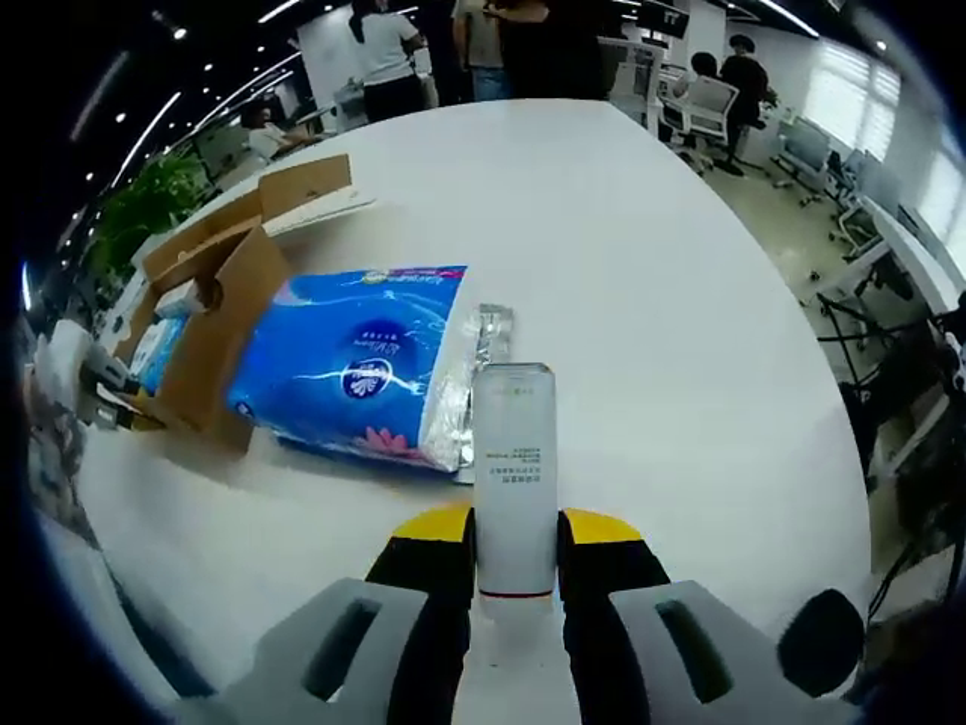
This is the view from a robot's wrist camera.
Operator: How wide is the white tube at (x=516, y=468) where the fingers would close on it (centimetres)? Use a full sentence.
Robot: The width across the white tube at (x=516, y=468) works out to 2.7 cm.
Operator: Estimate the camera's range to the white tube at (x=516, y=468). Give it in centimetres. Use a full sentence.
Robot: From the lens, the white tube at (x=516, y=468) is about 10.0 cm away.
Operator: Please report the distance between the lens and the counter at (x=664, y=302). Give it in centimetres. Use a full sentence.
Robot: The counter at (x=664, y=302) sits 21.1 cm from the camera.
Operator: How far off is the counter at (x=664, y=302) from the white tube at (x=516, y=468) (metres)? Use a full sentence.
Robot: The actual distance between the white tube at (x=516, y=468) and the counter at (x=664, y=302) is close to 0.180 m.
